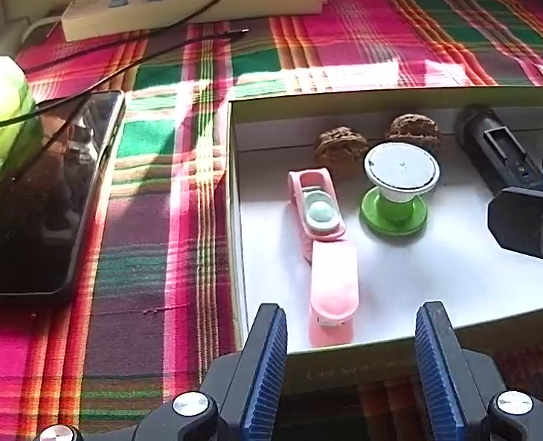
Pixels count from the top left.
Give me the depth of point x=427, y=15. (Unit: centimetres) approx. 39.2 cm
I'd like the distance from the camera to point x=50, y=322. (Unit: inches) approx. 7.6 in
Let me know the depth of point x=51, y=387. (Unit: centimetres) approx. 17.1 cm
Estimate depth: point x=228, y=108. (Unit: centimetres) approx. 22.8 cm
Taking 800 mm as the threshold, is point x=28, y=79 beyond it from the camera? no
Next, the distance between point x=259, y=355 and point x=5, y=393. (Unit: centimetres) approx. 14.3 cm
